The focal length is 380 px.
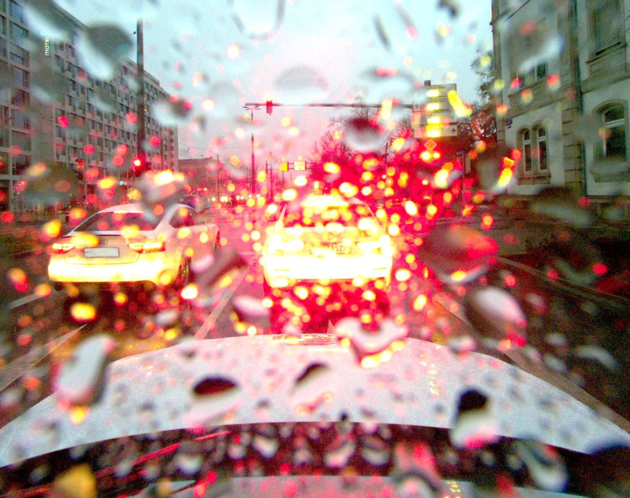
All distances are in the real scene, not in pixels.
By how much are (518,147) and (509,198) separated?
2.40 metres

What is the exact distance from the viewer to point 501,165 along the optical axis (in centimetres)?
1823

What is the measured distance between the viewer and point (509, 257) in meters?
8.49

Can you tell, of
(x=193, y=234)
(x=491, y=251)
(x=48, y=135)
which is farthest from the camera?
(x=48, y=135)

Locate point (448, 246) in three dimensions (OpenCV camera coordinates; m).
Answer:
(3.56, -0.12, 10.70)

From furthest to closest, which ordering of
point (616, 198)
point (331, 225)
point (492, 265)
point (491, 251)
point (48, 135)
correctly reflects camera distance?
1. point (48, 135)
2. point (616, 198)
3. point (491, 251)
4. point (492, 265)
5. point (331, 225)

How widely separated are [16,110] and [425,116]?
60.4 metres

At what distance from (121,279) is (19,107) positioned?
63.9 metres

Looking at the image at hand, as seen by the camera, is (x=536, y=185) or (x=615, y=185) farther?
(x=536, y=185)

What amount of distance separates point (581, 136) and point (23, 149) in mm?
65583

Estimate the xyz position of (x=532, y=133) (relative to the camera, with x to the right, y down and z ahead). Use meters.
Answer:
(8.88, -4.73, 15.68)

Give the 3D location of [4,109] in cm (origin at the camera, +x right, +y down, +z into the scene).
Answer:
(-4281, -1888, 4849)

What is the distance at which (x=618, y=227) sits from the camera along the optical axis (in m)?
12.1

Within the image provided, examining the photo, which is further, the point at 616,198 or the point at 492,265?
the point at 616,198

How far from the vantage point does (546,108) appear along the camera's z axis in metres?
14.6

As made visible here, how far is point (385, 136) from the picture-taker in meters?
16.4

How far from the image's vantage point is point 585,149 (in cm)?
1320

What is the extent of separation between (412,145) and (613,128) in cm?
667

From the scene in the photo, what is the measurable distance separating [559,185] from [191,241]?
13.9 meters

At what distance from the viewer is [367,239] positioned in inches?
200

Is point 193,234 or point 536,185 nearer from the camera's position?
point 193,234

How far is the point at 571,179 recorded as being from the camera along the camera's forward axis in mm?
13666

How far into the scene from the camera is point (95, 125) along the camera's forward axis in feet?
221
